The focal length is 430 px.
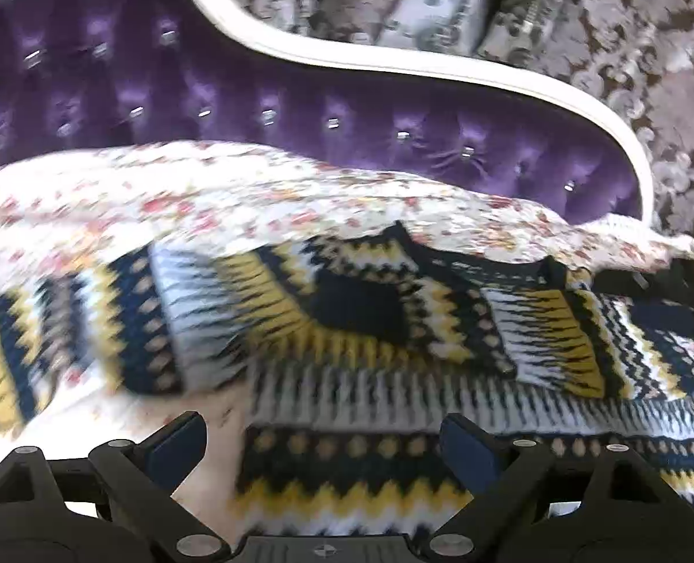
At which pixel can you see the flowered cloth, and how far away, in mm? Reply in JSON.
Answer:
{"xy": [271, 197], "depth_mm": 424}

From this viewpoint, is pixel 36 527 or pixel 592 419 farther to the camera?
pixel 592 419

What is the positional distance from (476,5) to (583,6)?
171mm

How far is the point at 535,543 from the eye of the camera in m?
0.055

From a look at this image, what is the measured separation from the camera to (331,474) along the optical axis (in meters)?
0.188

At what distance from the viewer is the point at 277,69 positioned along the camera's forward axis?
1.744 ft

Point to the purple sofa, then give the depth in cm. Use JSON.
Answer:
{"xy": [214, 88], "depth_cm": 52.3}

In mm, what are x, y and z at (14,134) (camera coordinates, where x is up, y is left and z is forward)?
(215, 443, 426)

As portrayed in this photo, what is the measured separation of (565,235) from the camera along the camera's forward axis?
20.84 inches

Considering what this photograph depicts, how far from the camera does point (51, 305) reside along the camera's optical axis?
0.796 feet

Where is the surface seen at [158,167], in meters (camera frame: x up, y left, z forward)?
(0.124, 0.196, 0.410)

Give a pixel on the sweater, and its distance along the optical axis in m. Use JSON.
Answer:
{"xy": [386, 375], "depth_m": 0.249}

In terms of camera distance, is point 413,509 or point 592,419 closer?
point 413,509

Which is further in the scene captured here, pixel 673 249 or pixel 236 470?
pixel 673 249

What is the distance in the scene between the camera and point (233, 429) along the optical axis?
202 mm

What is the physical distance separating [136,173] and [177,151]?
0.093 meters

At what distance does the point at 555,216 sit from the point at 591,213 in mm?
80

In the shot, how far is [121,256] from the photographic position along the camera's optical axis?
304 millimetres

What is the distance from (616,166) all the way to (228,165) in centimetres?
58.4

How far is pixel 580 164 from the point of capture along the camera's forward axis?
1.874ft
